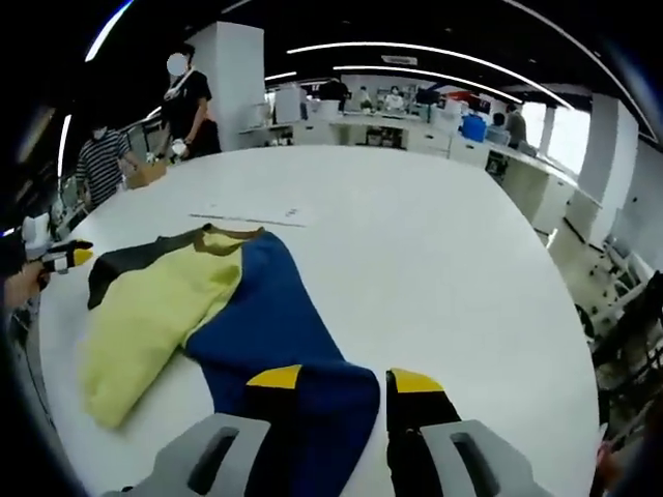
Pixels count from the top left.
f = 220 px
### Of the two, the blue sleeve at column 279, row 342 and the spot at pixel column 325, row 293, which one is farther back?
spot at pixel column 325, row 293

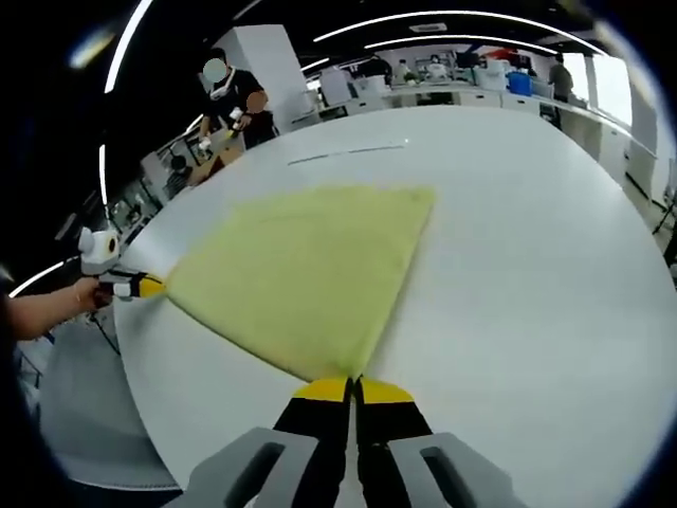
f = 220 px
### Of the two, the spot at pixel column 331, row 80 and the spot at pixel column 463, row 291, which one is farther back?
spot at pixel column 331, row 80

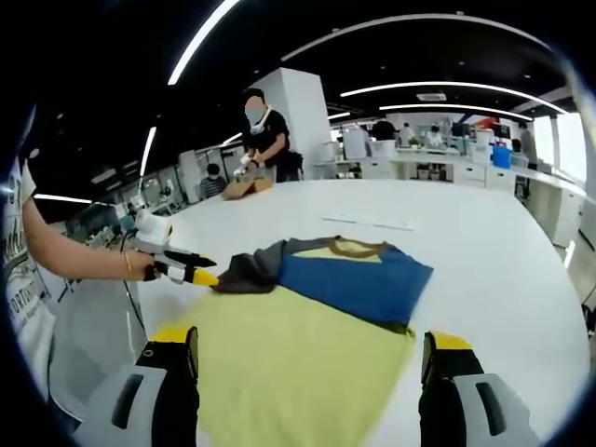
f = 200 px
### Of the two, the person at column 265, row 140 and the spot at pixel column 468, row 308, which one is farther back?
person at column 265, row 140

